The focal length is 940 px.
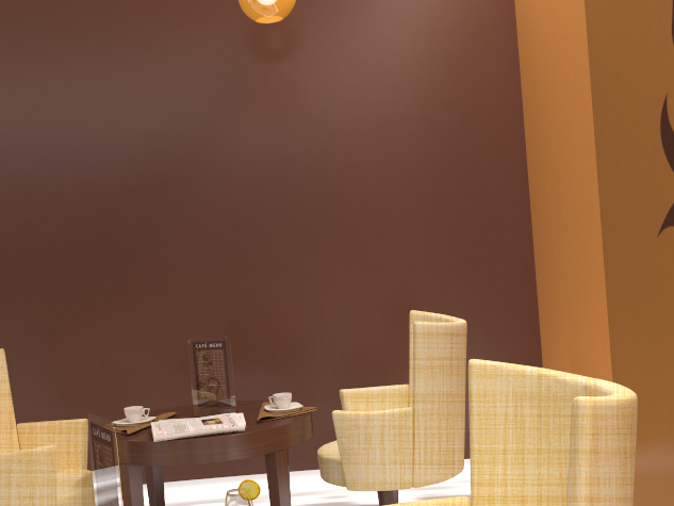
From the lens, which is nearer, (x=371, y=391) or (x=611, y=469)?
(x=611, y=469)

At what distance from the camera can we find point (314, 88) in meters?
5.31

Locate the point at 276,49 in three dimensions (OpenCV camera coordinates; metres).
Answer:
(-0.34, -1.13, 5.31)

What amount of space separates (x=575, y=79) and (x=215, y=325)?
7.79 feet

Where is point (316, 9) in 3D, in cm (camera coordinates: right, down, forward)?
(-12, -135, 531)

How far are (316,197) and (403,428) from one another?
74.9 inches

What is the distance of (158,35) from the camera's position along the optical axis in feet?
17.3

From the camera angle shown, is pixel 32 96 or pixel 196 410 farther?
pixel 32 96

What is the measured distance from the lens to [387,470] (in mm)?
3751

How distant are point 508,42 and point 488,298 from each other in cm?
141

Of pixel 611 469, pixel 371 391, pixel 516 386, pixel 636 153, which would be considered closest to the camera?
pixel 611 469

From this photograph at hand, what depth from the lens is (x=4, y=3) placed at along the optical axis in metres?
5.18

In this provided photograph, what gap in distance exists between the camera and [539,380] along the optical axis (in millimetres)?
2274

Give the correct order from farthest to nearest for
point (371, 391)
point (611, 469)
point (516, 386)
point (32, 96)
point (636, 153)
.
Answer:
1. point (32, 96)
2. point (371, 391)
3. point (636, 153)
4. point (516, 386)
5. point (611, 469)

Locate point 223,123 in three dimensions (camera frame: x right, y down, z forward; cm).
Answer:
(-64, -73, 530)

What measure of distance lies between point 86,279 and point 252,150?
1.18m

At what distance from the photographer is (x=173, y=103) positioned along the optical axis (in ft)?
17.3

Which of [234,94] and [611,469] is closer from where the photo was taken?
[611,469]

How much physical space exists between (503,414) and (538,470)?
157mm

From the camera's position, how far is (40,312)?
518cm

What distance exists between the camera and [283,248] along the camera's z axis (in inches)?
209

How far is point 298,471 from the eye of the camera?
541 cm

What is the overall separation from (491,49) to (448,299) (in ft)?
4.57
